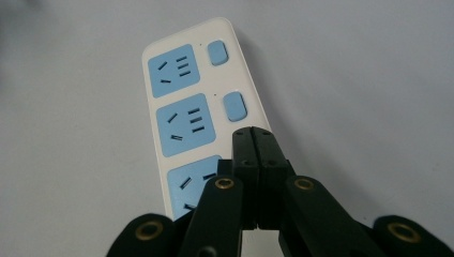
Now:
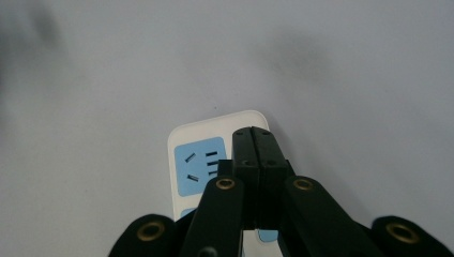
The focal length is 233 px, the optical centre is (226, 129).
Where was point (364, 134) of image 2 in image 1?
[331, 33]
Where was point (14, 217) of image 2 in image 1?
[18, 156]
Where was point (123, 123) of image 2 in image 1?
[107, 62]
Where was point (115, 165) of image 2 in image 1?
[102, 98]
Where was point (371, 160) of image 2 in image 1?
[338, 54]
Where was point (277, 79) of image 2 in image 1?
[247, 0]
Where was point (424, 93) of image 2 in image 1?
out of view
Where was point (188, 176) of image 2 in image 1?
[163, 80]
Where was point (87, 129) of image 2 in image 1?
[75, 73]
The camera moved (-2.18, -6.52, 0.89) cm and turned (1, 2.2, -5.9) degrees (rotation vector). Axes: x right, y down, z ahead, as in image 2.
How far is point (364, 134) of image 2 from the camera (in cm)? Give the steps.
Match in image 1: (331, 33)
Lens distortion: small
Corrected for the turn = (331, 33) rotated by (-1, -2.2, 5.9) degrees = (329, 50)
Shift in y = 50 − 134 = -84 px
Pixels from centre = 50 − 129 = -79 px
Depth = (focal length × move down − pixels from centre × move ahead) / shift = (233 × (-6.52) − (-79) × 0.89) / (-84) = (-1519.16 − (-70.31)) / (-84) = -1448.85 / (-84) = 17.2 cm
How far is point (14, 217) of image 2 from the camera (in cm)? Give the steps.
Match in image 1: (18, 156)
Lens distortion: small
Corrected for the turn = (18, 156) rotated by (-1, -2.2, 5.9) degrees = (-1, 138)
Shift in y = 138 − 217 = -79 px
Pixels from centre = 138 − 129 = 9 px
Depth = (focal length × move down − pixels from centre × move ahead) / shift = (233 × (-6.52) − 9 × 0.89) / (-79) = (-1519.16 − 8.01) / (-79) = -1527.17 / (-79) = 19.3 cm
